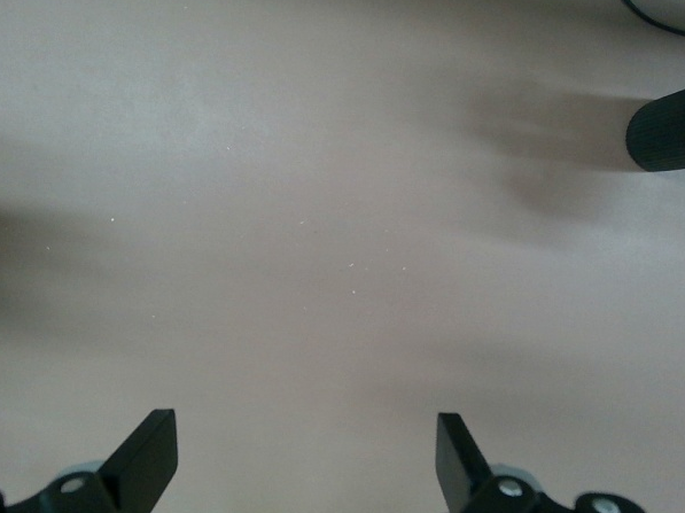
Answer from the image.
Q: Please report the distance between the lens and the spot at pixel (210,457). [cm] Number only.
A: 66
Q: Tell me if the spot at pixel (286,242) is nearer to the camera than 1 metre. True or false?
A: true
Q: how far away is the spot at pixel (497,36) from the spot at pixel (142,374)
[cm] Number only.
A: 68
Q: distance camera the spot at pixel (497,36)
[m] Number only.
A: 0.59
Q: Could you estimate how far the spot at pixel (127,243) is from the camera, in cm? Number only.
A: 62
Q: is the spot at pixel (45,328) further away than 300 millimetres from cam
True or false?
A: true
